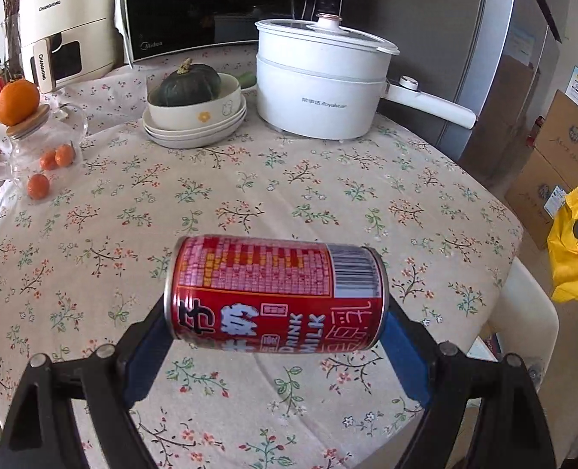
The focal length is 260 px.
Camera-wise, the spot at (436, 325) or the flowered table at pixel (287, 178), which is closer? Use a full sentence. Between the flowered table at pixel (287, 178) and the spot at (436, 325), the nearer to the camera turns out to be the spot at (436, 325).
Depth of the spot at (207, 223) from the viewer? No need to be exact. Use a full sentence. Measured from the camera, the spot at (207, 223) is 0.28 metres away.
Estimate the distance between the camera and the spot at (177, 7). No need to be exact. Use a full sentence. Relative to the camera, the spot at (177, 7) sits at a depth of 0.30 metres.
Can you tell how far the spot at (191, 190) is from the camera? No need to be exact. Use a full sentence. Measured from the camera, the spot at (191, 190) is 0.31 metres away.
Is the distance from the camera to the spot at (328, 290) smaller than the distance from the camera to the spot at (352, 210)? (yes/no) Yes.
Camera-to-spot at (72, 214) range? No need to be exact. Use a full sentence. Looking through the camera, the spot at (72, 214) is about 0.26 metres away.
Between the spot at (191, 190) and the flowered table at pixel (287, 178), what's the distance? No need to be exact. Use a full sentence. The actual distance between the spot at (191, 190) and the flowered table at pixel (287, 178) is close to 0.13 metres.
